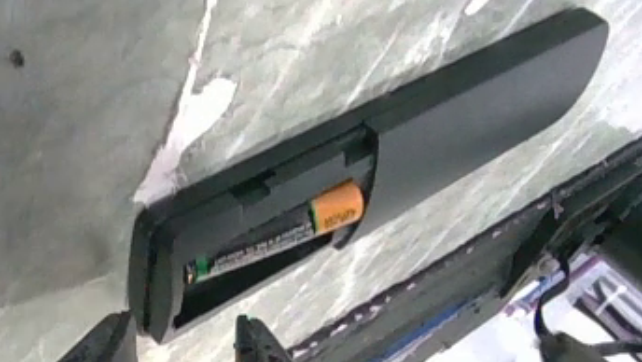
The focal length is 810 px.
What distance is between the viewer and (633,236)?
0.469 metres

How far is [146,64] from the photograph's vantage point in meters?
0.121

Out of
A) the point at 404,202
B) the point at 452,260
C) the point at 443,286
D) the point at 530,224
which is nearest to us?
the point at 404,202

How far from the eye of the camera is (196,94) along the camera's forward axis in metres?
0.136

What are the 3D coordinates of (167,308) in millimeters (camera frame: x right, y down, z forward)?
(-31, 25, 156)

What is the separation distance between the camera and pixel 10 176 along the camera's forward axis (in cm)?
11.5

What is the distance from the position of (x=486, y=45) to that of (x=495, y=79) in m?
0.015

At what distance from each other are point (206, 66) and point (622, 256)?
1.307 ft

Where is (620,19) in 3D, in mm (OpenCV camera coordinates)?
(95, -51, 277)

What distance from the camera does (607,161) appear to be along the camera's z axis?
1.419 ft

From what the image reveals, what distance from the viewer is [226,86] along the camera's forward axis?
0.460 feet

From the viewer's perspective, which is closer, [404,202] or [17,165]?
[17,165]

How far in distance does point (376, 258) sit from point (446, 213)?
0.124 ft

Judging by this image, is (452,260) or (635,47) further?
(452,260)

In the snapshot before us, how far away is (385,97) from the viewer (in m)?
0.186

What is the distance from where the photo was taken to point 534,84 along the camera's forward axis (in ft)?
0.722

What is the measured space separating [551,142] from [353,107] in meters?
0.167

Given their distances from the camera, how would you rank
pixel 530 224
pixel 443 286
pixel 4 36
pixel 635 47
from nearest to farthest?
pixel 4 36, pixel 635 47, pixel 443 286, pixel 530 224

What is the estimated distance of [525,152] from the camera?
0.309 metres

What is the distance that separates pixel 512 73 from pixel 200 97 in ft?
0.315

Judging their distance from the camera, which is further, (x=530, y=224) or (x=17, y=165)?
(x=530, y=224)

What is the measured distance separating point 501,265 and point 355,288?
165 millimetres

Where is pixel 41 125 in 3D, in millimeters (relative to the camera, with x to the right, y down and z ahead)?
(-40, -8, 113)
